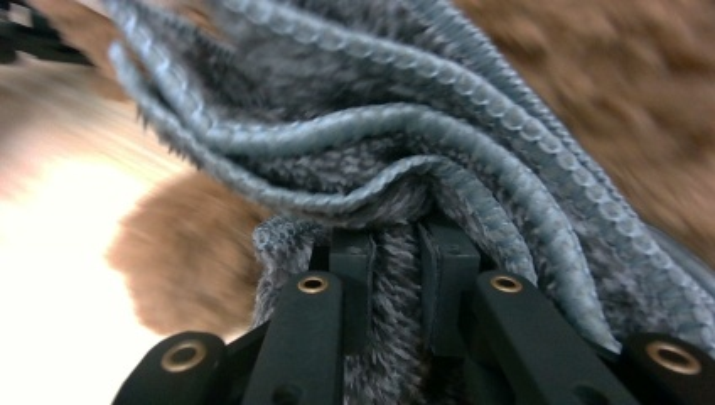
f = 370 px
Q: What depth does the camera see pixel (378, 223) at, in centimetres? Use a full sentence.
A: The distance from the camera to pixel (378, 223) is 8.9 cm.
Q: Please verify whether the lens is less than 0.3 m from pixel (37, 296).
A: Yes
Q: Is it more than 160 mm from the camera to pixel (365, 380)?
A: No
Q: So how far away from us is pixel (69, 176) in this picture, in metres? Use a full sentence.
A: In camera coordinates, pixel (69, 176) has a depth of 0.167 m.
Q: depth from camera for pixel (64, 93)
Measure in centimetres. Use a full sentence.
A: The distance from the camera to pixel (64, 93) is 18.5 cm.
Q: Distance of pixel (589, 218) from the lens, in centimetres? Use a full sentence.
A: Measured from the camera, pixel (589, 218) is 8.5 cm away.
